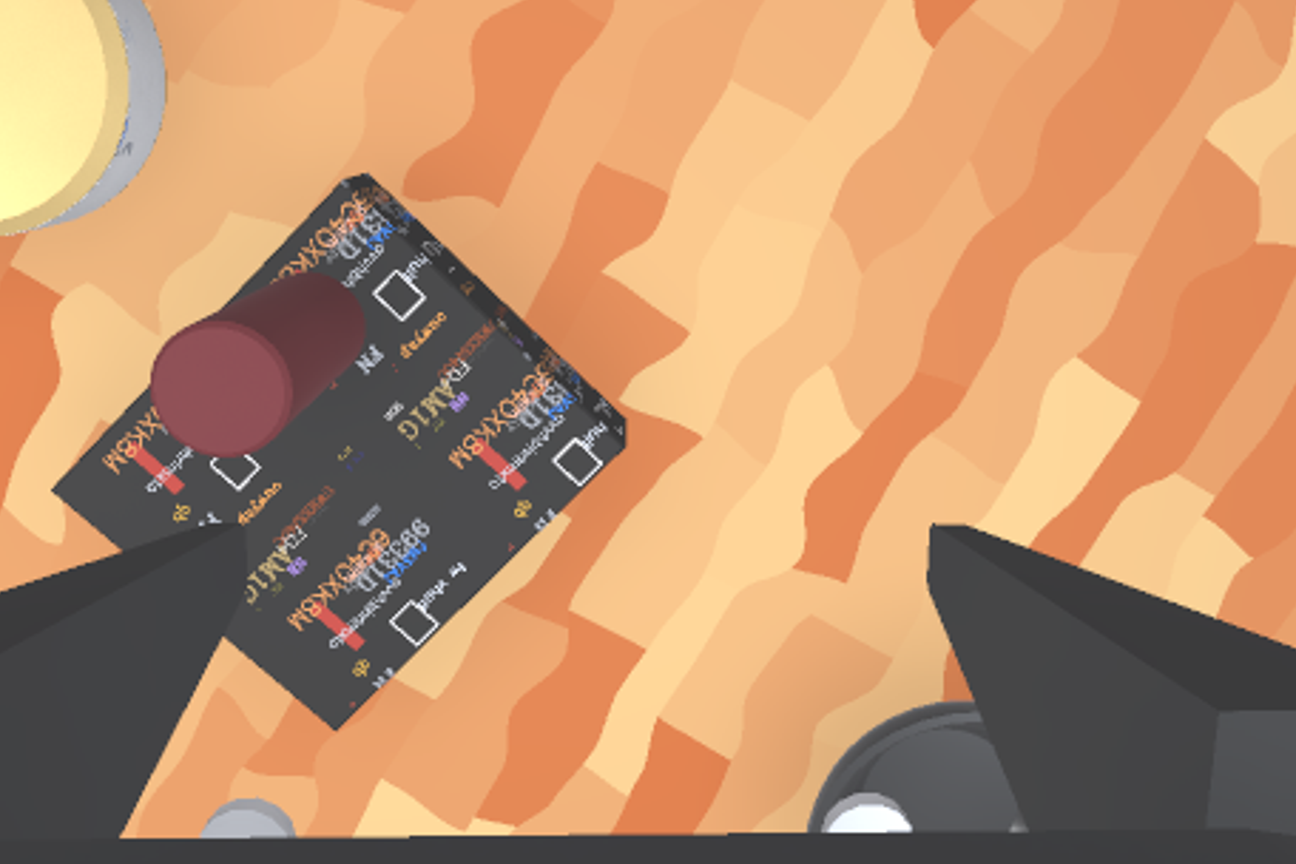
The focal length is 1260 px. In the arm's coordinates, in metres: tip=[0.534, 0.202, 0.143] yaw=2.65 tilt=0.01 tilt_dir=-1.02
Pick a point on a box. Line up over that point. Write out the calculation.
Box: at (370, 461)
Where the gripper would land: (613, 278)
Offset right in the picture ≈ -0.065 m
Offset up in the picture ≈ -0.047 m
Picture right, in the arm's axes = (cos(yaw), sin(yaw)) = (cos(2.65), sin(2.65)) = (-0.882, 0.472)
Picture up, in the arm's axes = (-sin(yaw), cos(yaw)) = (-0.472, -0.882)
Move = offset right × picture right + offset up × picture up = -0.065 × (-0.882, 0.472) + (-0.047) × (-0.472, -0.882) = (0.080, 0.011) m
Goal = tip + move = (0.534, 0.202) + (0.080, 0.011) = (0.614, 0.213) m
Distance to move = √(0.080² + 0.011²) = 0.081 m
Lined up before moving (within 0.02 m)? 0.081 ≥ 0.02, so no
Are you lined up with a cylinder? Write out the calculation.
Cylinder: at (257, 365)
Where the gripper would land: (613, 278)
Offset right in the picture ≈ -0.071 m
Offset up in the picture ≈ -0.004 m
Picture right, in the arm's axes = (cos(yaw), sin(yaw)) = (cos(2.65), sin(2.65)) = (-0.882, 0.472)
Picture up, in the arm's axes = (-sin(yaw), cos(yaw)) = (-0.472, -0.882)
Move = offset right × picture right + offset up × picture up = -0.071 × (-0.882, 0.472) + (-0.004) × (-0.472, -0.882) = (0.065, -0.030) m
Goal = tip + move = (0.534, 0.202) + (0.065, -0.030) = (0.599, 0.172) m
Distance to move = √(0.065² + (-0.030)²) = 0.072 m
Lined up (within 0.02 m)? 0.072 ≥ 0.02, so no
